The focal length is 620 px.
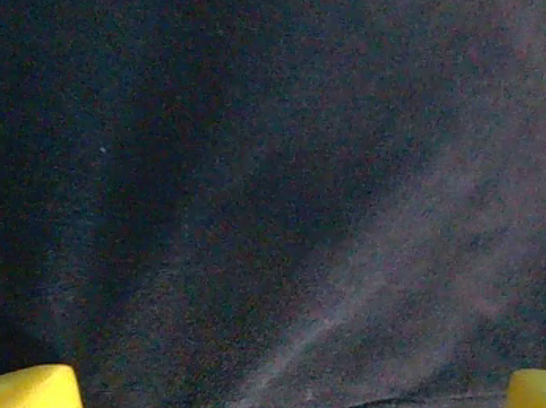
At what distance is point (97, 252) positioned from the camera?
3.86 inches

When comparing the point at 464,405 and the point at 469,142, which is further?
the point at 464,405

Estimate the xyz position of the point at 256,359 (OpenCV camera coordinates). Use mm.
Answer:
(-3, 30, 119)

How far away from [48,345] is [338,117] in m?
0.065

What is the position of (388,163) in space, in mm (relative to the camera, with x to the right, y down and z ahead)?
(24, -8, 125)

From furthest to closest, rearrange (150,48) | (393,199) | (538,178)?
1. (538,178)
2. (393,199)
3. (150,48)

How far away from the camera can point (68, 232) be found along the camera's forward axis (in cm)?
9.4

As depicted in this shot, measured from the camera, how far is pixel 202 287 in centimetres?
11.0

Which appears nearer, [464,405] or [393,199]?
[393,199]

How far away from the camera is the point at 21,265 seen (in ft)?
0.301

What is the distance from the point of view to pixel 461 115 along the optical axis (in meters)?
0.135

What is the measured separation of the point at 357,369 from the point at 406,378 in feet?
0.056

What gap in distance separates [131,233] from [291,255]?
0.031 meters

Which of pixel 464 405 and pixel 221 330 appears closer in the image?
pixel 221 330

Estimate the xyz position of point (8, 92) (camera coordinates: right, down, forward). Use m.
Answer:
(-0.038, -0.016, 0.087)

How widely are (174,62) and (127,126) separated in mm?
13

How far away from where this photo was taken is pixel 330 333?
13.0 centimetres

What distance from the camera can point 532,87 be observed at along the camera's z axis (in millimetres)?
146

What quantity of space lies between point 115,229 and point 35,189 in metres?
0.014

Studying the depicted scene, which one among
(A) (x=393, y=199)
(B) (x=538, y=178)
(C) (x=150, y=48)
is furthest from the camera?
(B) (x=538, y=178)

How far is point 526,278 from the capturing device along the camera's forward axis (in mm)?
165

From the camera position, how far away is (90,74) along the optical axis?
92 millimetres
